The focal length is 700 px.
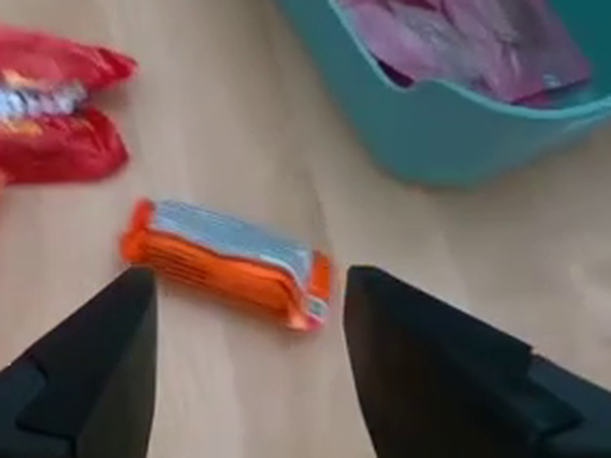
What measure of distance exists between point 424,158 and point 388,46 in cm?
6.0

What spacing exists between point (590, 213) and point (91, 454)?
28.1 cm

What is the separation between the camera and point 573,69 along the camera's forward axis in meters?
0.32

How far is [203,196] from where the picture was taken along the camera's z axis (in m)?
0.26

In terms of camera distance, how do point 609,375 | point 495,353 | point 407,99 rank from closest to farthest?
point 495,353 → point 407,99 → point 609,375

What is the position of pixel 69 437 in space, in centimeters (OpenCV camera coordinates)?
(-2.0, 1.8, 5.7)

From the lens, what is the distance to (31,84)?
0.25 metres

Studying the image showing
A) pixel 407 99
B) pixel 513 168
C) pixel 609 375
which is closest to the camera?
pixel 407 99

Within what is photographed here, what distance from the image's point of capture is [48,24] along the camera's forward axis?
10.87 inches

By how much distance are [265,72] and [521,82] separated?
108 mm

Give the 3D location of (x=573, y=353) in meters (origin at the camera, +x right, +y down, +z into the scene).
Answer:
(0.097, 0.045, 0.280)

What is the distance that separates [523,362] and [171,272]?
170 millimetres

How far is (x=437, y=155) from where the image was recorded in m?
0.26

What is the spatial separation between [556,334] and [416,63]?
117mm

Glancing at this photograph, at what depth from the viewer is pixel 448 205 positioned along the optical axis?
0.956 feet

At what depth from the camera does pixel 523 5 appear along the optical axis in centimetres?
32.4

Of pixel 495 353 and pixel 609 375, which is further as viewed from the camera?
pixel 609 375

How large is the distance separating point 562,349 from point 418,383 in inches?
8.39

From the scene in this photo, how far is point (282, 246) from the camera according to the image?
0.25 metres

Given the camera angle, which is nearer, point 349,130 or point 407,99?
point 407,99

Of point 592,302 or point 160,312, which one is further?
point 592,302

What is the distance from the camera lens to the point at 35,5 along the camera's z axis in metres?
0.28

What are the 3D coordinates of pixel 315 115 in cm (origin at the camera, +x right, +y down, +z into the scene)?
(0.3, -4.8, 29.3)
